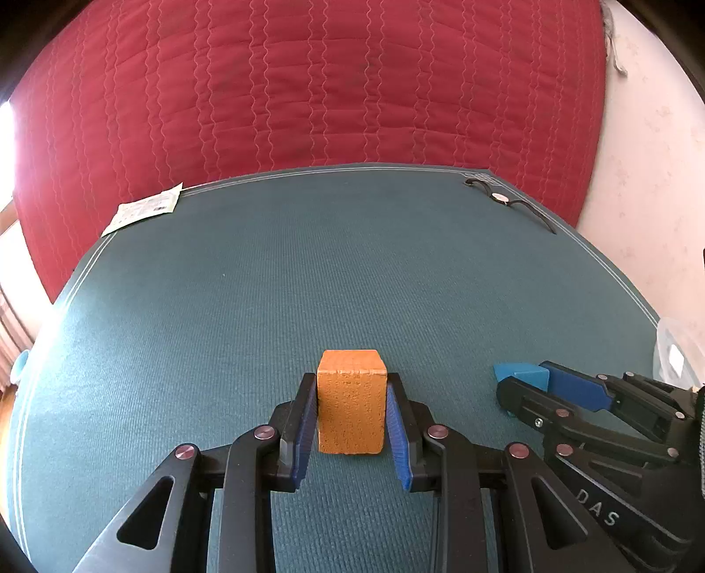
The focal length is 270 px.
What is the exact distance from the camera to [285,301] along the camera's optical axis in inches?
7.77

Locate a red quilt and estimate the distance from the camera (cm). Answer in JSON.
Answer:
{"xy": [309, 88], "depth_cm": 35.3}

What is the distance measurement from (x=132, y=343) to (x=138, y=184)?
16.20 inches

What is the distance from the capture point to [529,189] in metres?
0.571

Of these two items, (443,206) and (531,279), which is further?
(443,206)

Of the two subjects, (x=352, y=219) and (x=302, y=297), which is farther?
(x=352, y=219)

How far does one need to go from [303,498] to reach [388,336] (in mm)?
112

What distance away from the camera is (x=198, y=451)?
0.231ft

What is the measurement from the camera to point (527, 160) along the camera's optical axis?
51.4 cm

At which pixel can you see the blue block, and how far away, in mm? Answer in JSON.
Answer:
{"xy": [522, 375], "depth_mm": 135}

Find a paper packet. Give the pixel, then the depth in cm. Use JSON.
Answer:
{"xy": [143, 212], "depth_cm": 31.5}

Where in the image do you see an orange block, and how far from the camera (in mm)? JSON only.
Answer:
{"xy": [351, 403], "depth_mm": 116}

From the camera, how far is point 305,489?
0.353 ft

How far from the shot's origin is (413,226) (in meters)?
0.286

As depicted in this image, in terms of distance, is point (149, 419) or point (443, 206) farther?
point (443, 206)

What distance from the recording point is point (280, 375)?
0.503 feet

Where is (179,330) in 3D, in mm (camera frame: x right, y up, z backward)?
(-130, -15, -172)

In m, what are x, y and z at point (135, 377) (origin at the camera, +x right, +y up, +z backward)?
(-0.153, -0.046, -0.139)

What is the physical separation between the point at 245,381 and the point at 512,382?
15.2cm

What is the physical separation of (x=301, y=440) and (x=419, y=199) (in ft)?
1.128

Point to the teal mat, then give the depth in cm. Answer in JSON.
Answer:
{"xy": [309, 273], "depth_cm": 22.0}

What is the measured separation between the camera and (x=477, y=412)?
0.454 ft
